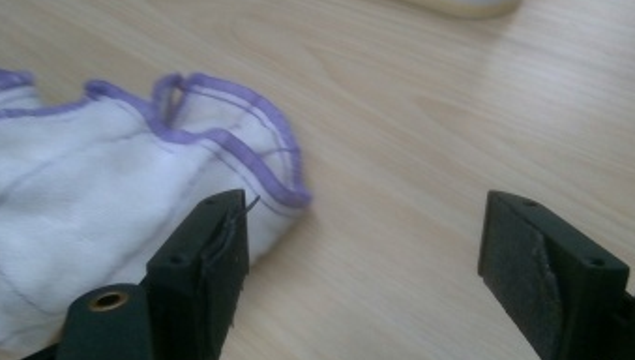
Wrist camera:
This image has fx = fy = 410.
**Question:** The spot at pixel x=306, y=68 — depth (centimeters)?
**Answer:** Approximately 26.0 cm.

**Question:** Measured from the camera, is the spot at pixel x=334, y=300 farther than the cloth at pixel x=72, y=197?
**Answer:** yes

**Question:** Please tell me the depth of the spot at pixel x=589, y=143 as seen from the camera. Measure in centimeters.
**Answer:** About 19.7 cm from the camera.

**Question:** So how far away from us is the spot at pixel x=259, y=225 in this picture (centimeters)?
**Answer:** About 16.6 cm from the camera.

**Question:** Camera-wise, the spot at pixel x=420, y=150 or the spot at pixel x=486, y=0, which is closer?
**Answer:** Should be the spot at pixel x=420, y=150.

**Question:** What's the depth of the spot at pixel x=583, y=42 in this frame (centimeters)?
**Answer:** About 24.2 cm.

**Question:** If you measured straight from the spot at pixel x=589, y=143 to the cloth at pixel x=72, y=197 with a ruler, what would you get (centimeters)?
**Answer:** roughly 22.6 cm

